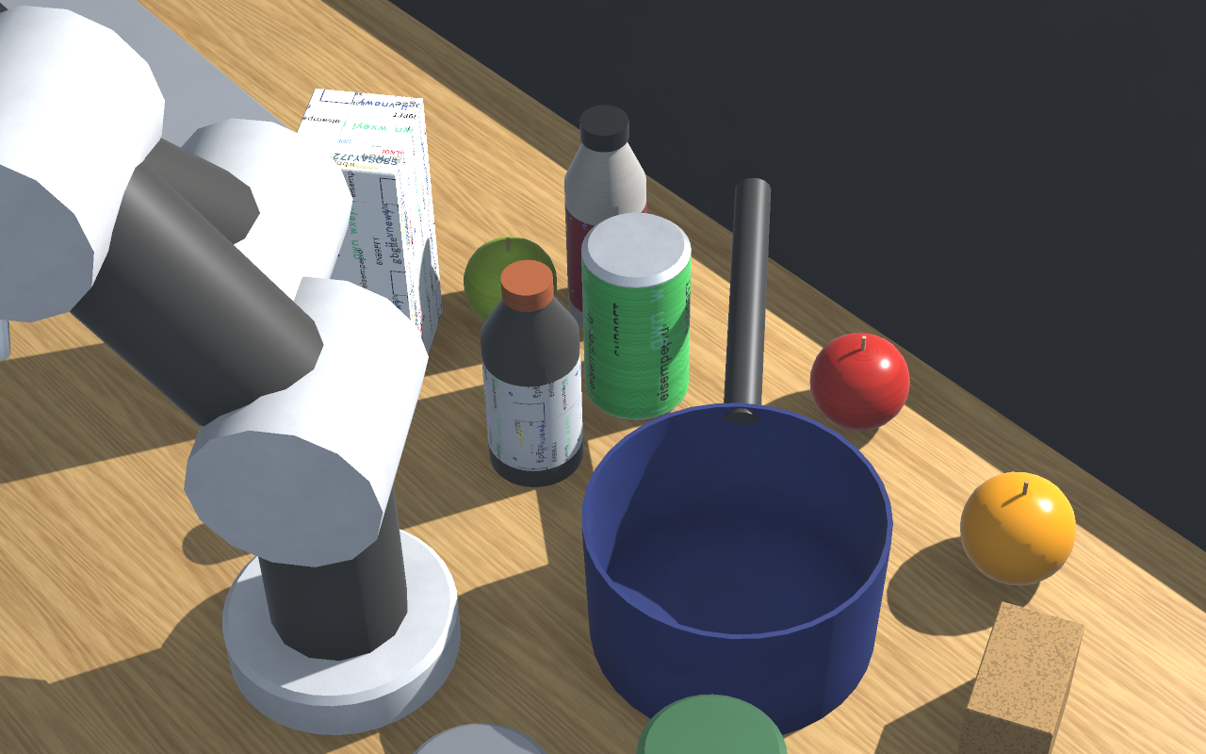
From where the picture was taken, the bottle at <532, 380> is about 1.3 metres away.
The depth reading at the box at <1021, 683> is 1.1 metres.
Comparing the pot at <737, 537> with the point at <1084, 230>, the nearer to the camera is the pot at <737, 537>.
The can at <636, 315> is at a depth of 1.3 metres.
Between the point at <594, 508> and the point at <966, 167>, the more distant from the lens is the point at <966, 167>.
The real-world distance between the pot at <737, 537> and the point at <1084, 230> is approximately 0.4 metres.
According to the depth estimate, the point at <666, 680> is 1.2 metres from the camera.
